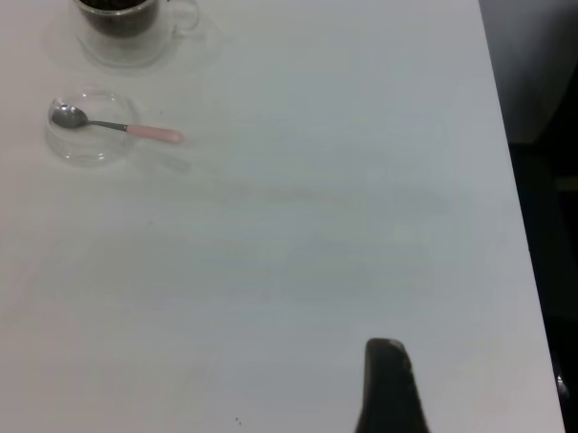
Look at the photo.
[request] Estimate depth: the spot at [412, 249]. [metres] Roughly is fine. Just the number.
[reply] 0.51
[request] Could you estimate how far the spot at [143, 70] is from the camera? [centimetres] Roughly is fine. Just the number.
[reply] 59
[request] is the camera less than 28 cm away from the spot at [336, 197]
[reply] no
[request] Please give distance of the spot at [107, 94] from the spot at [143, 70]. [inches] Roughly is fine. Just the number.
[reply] 2
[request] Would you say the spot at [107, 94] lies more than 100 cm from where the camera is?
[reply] no
